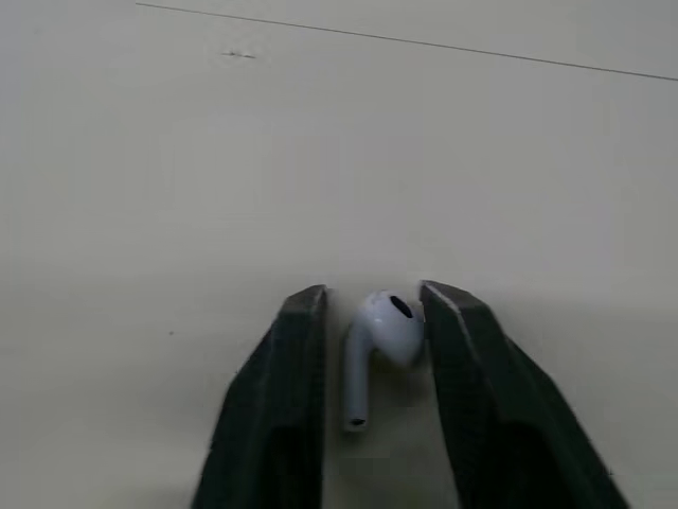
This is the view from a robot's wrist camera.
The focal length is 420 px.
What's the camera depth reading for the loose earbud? About 89 millimetres.
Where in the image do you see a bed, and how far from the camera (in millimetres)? Not found.
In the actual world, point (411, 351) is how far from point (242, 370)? About 36 millimetres.
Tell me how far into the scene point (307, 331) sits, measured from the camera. About 72 millimetres.
